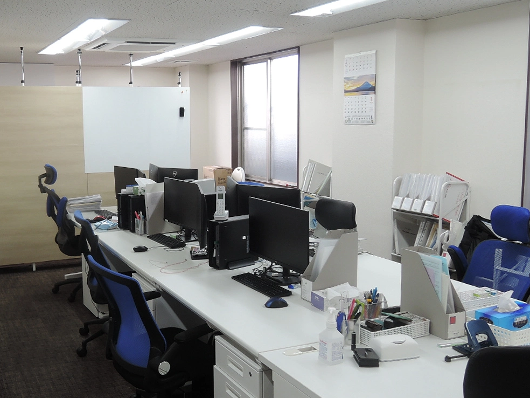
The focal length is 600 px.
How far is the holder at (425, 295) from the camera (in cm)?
245.3
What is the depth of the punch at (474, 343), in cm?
219.6
